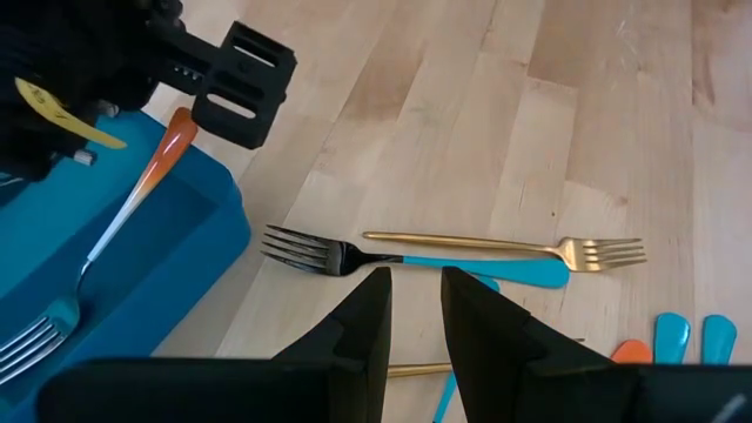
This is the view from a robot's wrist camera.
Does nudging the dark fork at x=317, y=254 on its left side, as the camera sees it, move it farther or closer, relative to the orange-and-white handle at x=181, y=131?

Farther

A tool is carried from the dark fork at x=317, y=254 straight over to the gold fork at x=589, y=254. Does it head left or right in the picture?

Right

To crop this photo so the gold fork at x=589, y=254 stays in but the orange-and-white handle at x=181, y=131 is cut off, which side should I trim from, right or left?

Left

